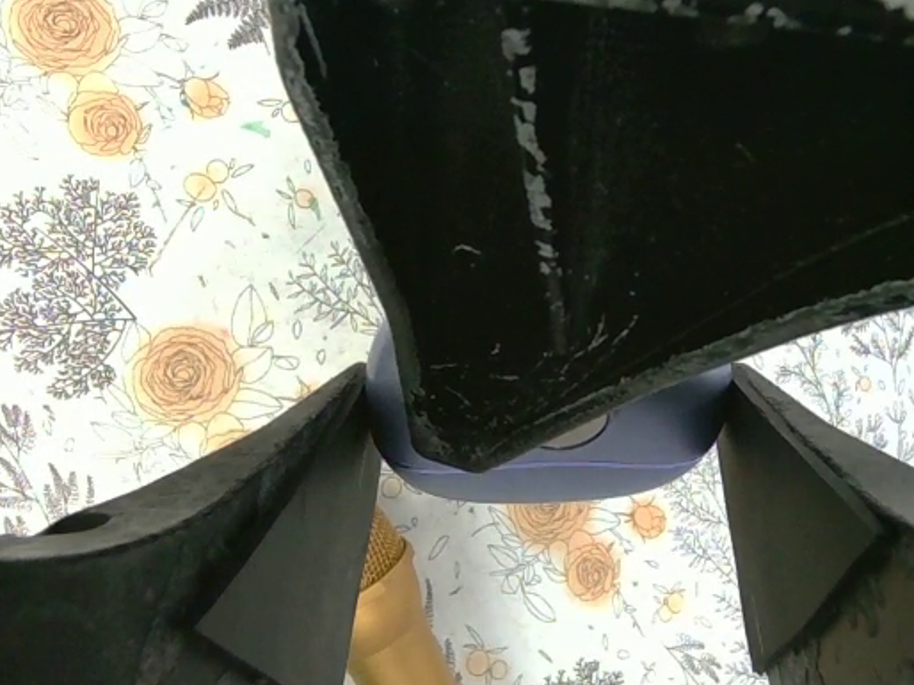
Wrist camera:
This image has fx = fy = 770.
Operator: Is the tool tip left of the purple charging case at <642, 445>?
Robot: yes
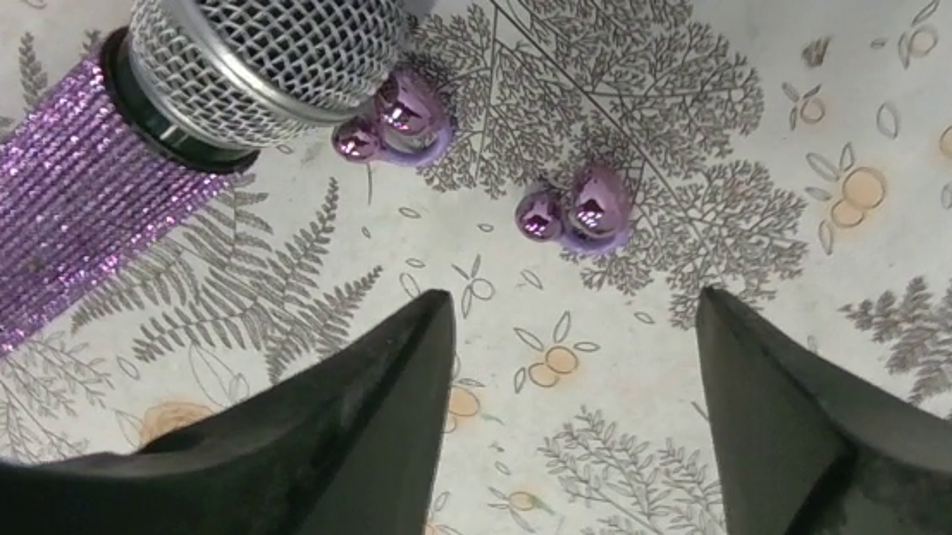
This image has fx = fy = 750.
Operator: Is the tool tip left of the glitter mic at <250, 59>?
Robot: no
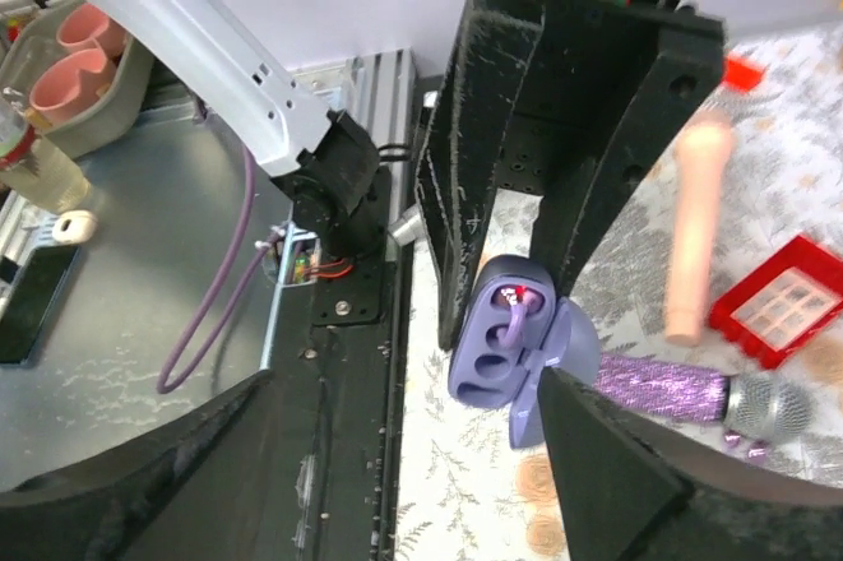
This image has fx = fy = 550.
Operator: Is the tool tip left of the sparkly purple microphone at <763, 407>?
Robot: yes
